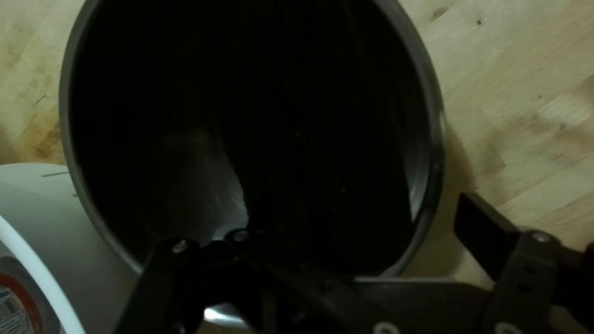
Prompt: Between pixel [98, 276] and pixel [484, 114], which is nearer the lens?
Response: pixel [98, 276]

Prompt: How far apart are the bench near [525, 152] and pixel [484, 114] in real space, point to point? Roughly is fine.
Response: about 0.04 meters

Prompt: How much distance separates the camera from the bench near [525, 152]? Roughly is fine.
Response: about 0.25 meters

Prompt: How far is pixel [466, 173] from where the picture was taken? Roughly is fine.
Response: about 0.26 meters

Prompt: Please report the distance between the lens and pixel [463, 189]. Roughly is fine.
Response: about 0.27 meters

Prompt: Pixel [91, 194] is how far from the camera? Roughly is fine.
Response: about 0.21 meters

Prompt: Camera distance of pixel [187, 133]? Roughly is fine.
Response: about 0.27 meters

Prompt: Tell me how far into the scene pixel [528, 41] sits, measured from the camera. Roughly is fine.
Response: about 0.23 meters

